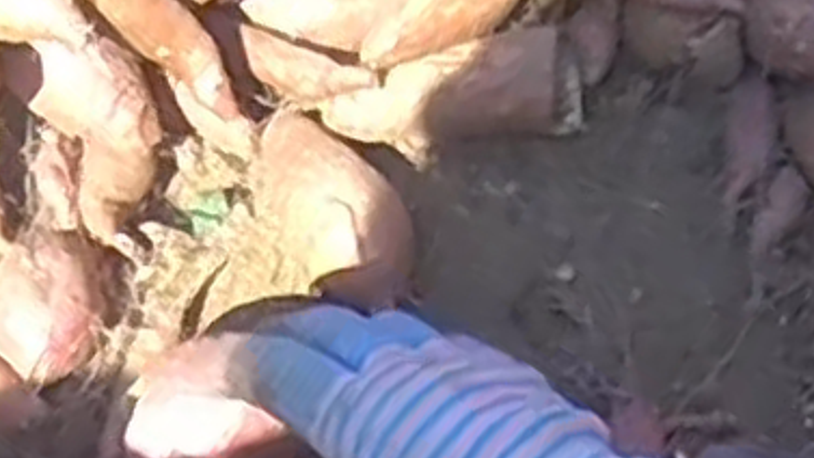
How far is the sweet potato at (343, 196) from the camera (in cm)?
53.8
